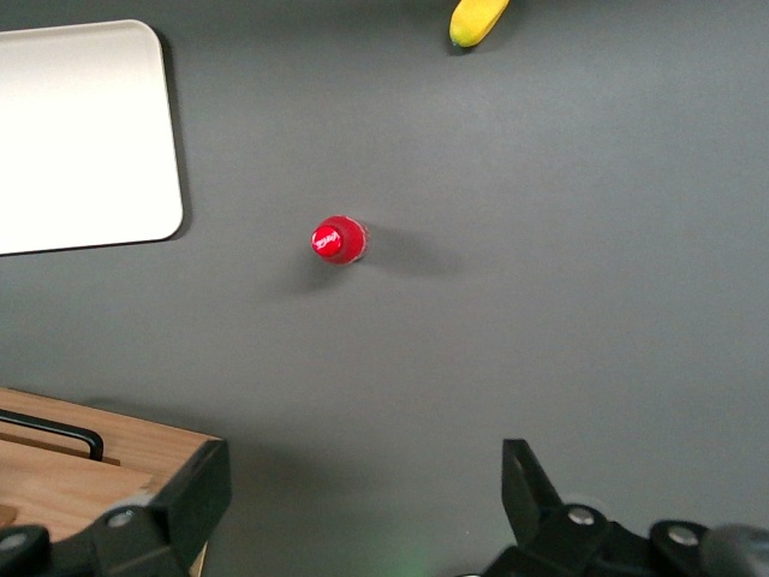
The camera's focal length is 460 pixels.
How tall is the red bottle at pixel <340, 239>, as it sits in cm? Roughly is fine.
17cm

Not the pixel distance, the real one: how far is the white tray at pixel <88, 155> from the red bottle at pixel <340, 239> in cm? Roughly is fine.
38cm

